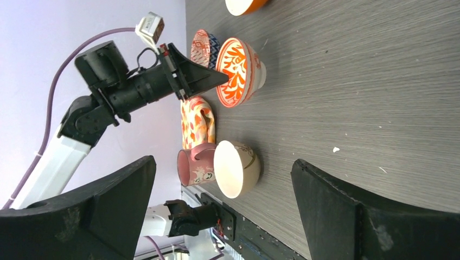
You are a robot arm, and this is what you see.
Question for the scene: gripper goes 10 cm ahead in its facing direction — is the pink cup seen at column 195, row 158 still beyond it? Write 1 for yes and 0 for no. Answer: 1
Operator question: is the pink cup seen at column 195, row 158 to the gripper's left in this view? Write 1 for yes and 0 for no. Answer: 1
